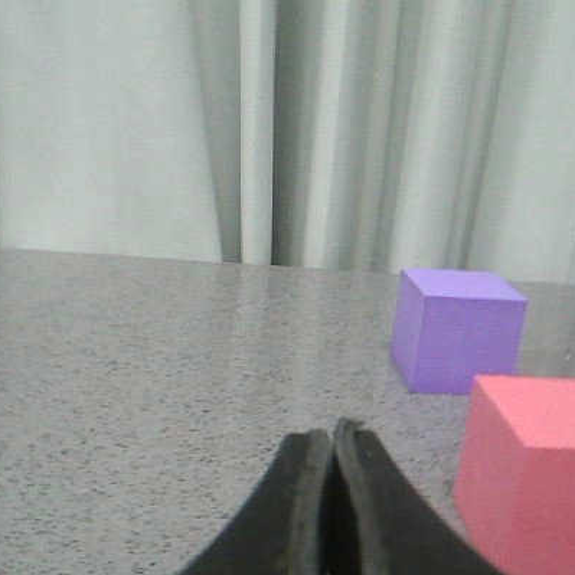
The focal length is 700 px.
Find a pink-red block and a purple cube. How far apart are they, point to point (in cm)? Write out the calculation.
Pink-red block: pixel (568, 482), depth ≈ 24.2 cm
Purple cube: pixel (457, 317), depth ≈ 39.9 cm
Difference in the image plane ≈ 5.6 cm
Depth difference = 39.9 - 24.2 = 15.7 cm
Total distance = sqrt(difference in the image plane^2 + depth difference^2) = sqrt(5.6^2 + 15.7^2) = 16.7 cm
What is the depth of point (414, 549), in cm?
7.9
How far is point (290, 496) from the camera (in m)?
0.093
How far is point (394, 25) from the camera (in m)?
0.642
